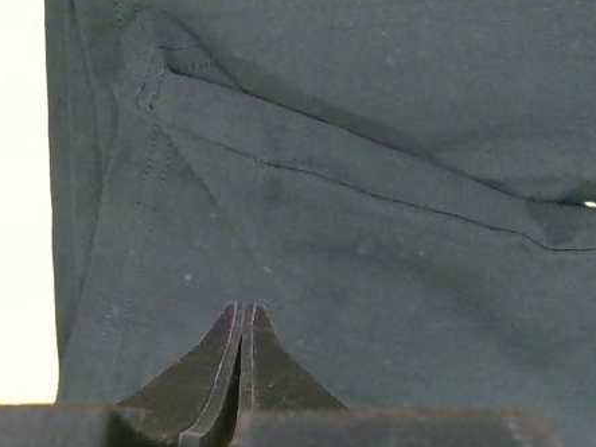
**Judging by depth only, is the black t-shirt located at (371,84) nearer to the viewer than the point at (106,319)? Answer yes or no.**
yes

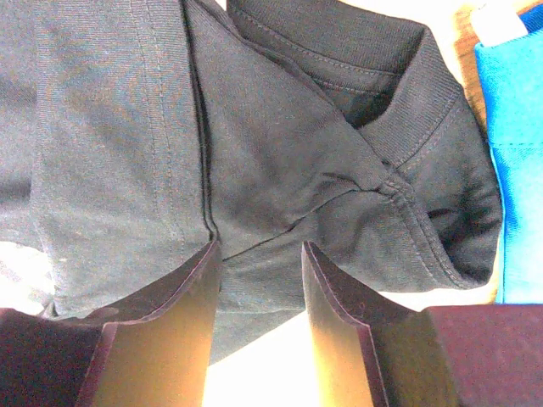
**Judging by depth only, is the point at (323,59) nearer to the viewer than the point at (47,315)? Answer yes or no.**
yes

